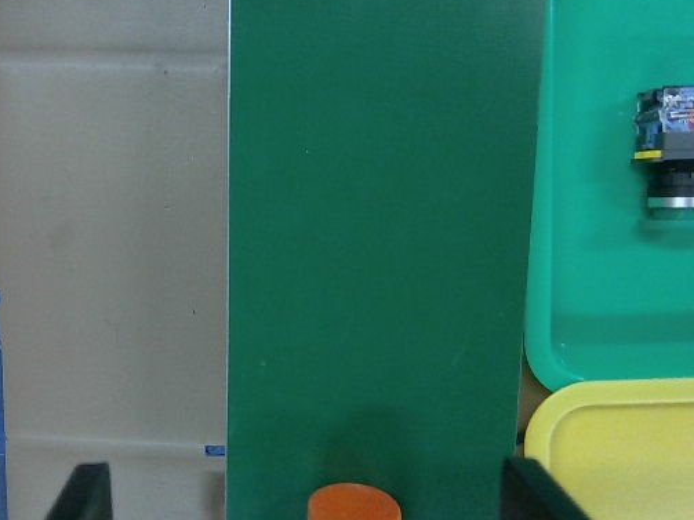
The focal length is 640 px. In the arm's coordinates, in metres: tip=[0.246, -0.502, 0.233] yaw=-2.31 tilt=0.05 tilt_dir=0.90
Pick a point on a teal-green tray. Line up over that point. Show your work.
Teal-green tray: at (609, 312)
Going straight down, the gripper lands at: (296, 329)
Error right in the picture ~ 0.188 m
Error up in the picture ~ -0.006 m (measured parallel to the ground, though from here the point appears above the landing spot)
Picture right, in the arm's axes = (cos(yaw), sin(yaw)) = (cos(-2.31), sin(-2.31)) = (-0.674, -0.739)
Picture up, in the arm's axes = (-sin(yaw), cos(yaw)) = (0.739, -0.674)
Move = error right * picture right + error up * picture up = 0.188 * (-0.674, -0.739) + (-0.006) * (0.739, -0.674) = (-0.131, -0.135) m
New position = tip + move = (0.246, -0.502) + (-0.131, -0.135) = (0.115, -0.637) m
Distance to move = sqrt((-0.131)**2 + (-0.135)**2) = 0.188 m
Lined up to begin with (within 0.02 m)? 0.188 >= 0.02, so no
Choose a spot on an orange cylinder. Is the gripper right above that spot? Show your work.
Orange cylinder: at (355, 519)
Going straight down, the gripper lands at: (296, 329)
Error right in the picture ~ 0.029 m
Error up in the picture ~ -0.091 m
Picture right, in the arm's axes = (cos(yaw), sin(yaw)) = (cos(-2.31), sin(-2.31)) = (-0.674, -0.739)
Picture up, in the arm's axes = (-sin(yaw), cos(yaw)) = (0.739, -0.674)
Move = error right * picture right + error up * picture up = 0.029 * (-0.674, -0.739) + (-0.091) * (0.739, -0.674) = (-0.087, 0.040) m
New position = tip + move = (0.246, -0.502) + (-0.087, 0.040) = (0.159, -0.462) m
Distance to move = sqrt((-0.087)**2 + 0.040**2) = 0.096 m
Lined up (within 0.02 m)? 0.096 >= 0.02, so no
